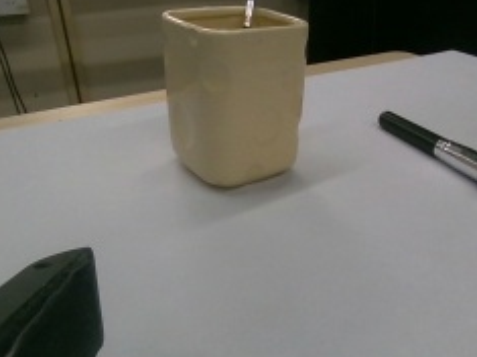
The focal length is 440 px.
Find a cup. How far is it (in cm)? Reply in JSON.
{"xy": [234, 65], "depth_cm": 26.6}
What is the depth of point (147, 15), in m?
1.46
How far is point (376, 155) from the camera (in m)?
0.38
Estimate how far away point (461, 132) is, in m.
0.43
